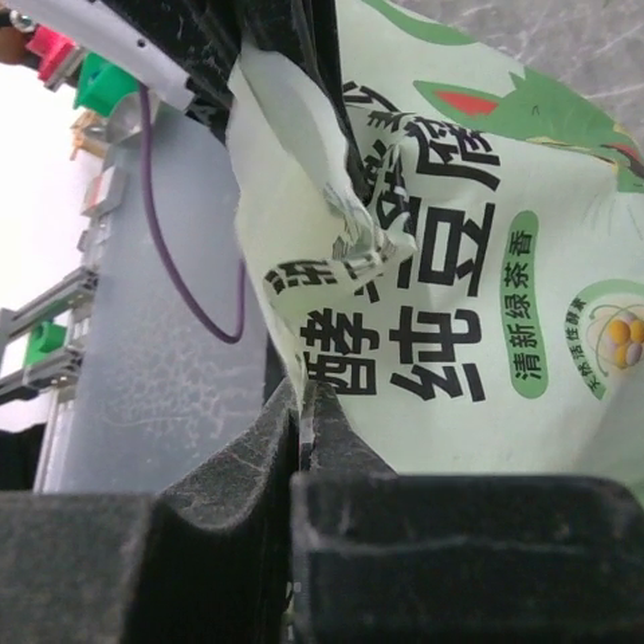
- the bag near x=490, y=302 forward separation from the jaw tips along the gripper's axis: 30 millimeters.
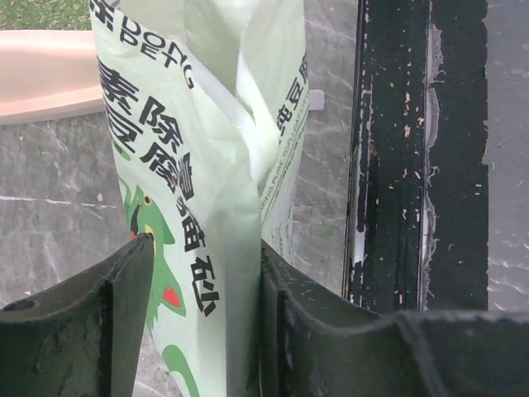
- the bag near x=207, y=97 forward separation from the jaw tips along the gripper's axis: 14 millimeters.
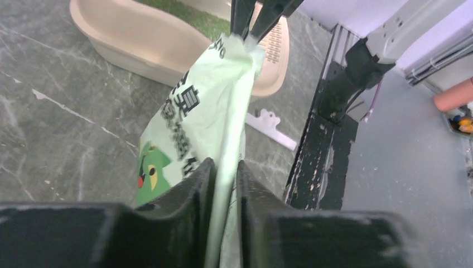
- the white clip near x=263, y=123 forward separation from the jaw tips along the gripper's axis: 237 millimeters.
